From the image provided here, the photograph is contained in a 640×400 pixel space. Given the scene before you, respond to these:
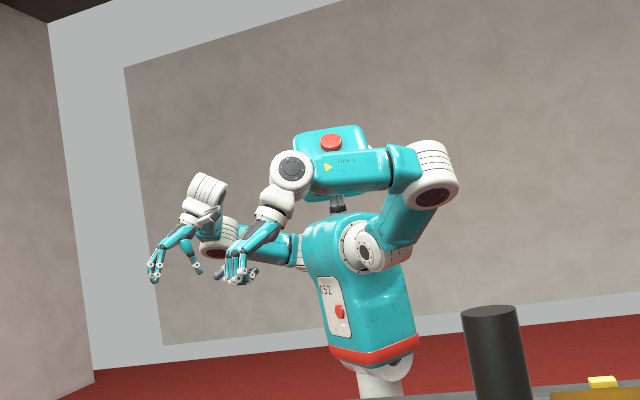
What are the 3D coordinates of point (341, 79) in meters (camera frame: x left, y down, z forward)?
(-0.290, -1.623, 6.603)

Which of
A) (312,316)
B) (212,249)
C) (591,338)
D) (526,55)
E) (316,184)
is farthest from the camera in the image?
(312,316)

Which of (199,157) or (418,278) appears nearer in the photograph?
(418,278)

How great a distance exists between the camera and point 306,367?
4.699m

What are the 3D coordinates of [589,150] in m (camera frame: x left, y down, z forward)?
(-3.144, -0.577, 5.721)

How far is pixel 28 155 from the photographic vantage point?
5330mm

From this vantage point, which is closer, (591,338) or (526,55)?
(591,338)

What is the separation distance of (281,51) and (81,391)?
4875 millimetres

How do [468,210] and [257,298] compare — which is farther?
[257,298]

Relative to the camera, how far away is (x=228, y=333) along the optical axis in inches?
275.67

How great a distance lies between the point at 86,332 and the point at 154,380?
1.095 metres

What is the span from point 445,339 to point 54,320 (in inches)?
161.92

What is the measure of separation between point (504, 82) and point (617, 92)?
1.238 m

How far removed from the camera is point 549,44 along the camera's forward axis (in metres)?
5.870

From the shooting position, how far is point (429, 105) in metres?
6.260

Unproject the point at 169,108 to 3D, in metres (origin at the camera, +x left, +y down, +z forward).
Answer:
(2.260, -1.374, 7.365)

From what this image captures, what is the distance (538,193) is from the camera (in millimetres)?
5868

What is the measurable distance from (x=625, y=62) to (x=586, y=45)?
46.4 cm

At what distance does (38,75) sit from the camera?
566.5 cm

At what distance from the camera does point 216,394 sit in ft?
14.132

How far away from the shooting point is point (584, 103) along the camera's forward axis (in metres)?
5.747

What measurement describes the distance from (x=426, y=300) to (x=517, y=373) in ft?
20.225

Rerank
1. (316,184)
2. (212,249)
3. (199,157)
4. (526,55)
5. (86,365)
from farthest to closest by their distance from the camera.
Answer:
(199,157) → (526,55) → (86,365) → (212,249) → (316,184)
